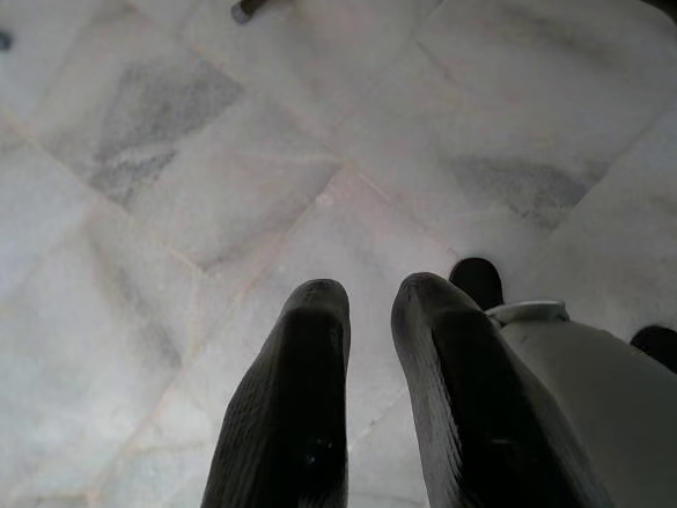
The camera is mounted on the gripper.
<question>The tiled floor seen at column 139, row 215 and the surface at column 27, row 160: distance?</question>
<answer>~0.202 m.</answer>
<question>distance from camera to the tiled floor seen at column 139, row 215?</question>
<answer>~0.686 m.</answer>
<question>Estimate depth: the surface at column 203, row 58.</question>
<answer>~0.685 m.</answer>
